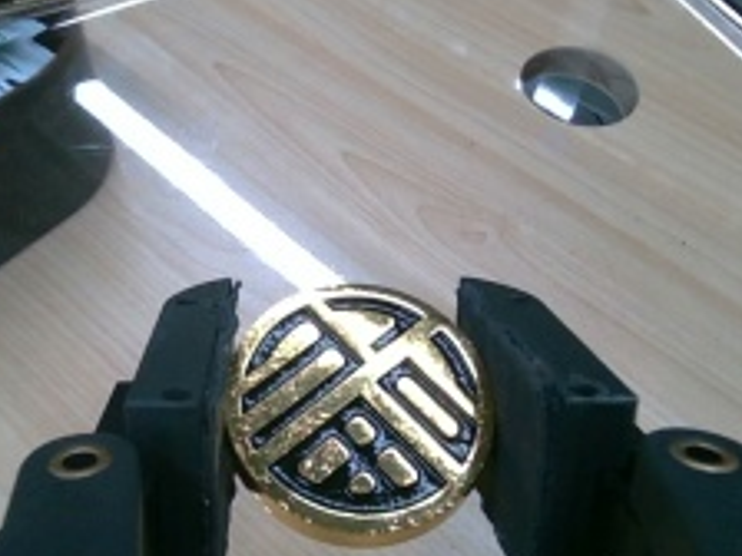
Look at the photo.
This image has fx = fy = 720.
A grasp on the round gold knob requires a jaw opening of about 3 centimetres.
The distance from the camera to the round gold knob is 9 centimetres.
